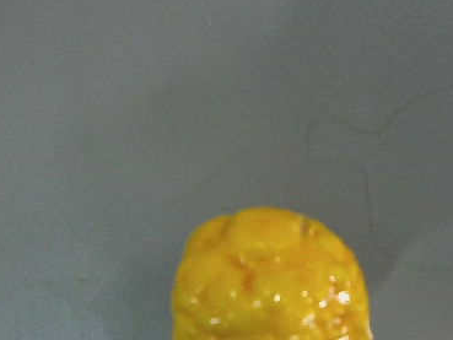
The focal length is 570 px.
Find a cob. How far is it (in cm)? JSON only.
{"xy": [274, 329], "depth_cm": 12.6}
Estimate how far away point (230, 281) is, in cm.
13.2
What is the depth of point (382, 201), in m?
0.20
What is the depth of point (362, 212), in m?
0.20
